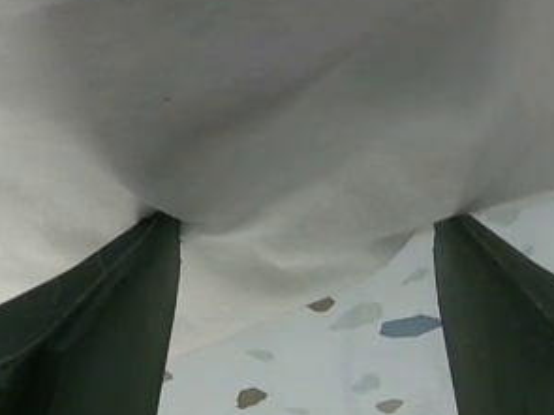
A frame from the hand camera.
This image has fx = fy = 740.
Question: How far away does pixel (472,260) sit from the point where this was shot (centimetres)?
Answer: 11.6

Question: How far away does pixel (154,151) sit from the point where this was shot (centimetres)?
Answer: 13.7

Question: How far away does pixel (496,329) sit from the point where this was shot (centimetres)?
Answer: 10.0

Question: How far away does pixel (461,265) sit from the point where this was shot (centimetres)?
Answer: 12.3

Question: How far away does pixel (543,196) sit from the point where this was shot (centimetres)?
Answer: 15.0

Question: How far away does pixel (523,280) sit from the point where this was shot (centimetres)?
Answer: 10.1

